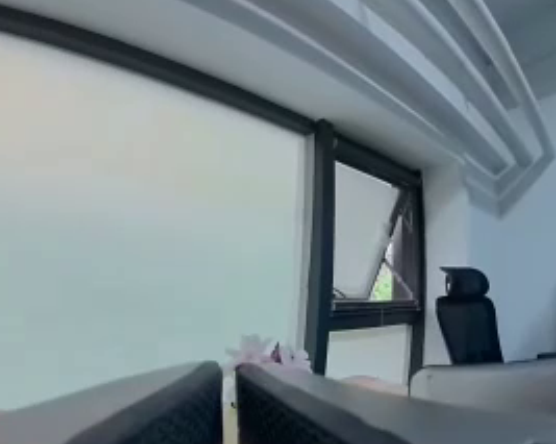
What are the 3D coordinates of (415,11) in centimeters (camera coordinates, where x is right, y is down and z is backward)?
(52.5, -74.7, -98.5)

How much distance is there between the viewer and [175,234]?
995 millimetres

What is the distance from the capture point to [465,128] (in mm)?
1829

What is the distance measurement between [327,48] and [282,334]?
1.139 meters

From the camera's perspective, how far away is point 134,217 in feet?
2.987

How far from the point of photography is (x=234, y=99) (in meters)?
1.157

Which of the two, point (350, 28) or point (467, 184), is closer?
point (350, 28)

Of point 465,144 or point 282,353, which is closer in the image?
point 282,353

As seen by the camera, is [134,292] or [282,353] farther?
[134,292]

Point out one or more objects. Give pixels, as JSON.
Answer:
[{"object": "straw", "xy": [230, 397]}]

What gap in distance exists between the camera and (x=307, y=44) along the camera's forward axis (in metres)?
1.051

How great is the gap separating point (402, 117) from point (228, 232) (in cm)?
96.4

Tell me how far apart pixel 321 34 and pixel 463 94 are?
0.869m

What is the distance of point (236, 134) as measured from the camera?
120.1 cm

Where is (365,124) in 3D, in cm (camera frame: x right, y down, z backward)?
(41.8, -45.4, -143.7)

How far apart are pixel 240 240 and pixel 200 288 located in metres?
0.234

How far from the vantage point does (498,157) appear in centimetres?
219.0

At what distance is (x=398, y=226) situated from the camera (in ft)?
6.614
